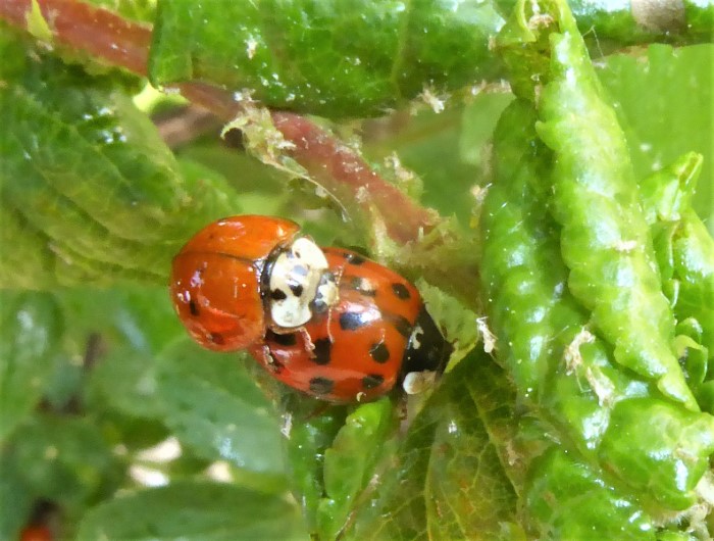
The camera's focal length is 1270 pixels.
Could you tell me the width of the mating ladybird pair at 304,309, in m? 0.005 metres
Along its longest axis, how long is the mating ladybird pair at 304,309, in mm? 10 millimetres
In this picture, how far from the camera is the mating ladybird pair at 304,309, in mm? 47 millimetres
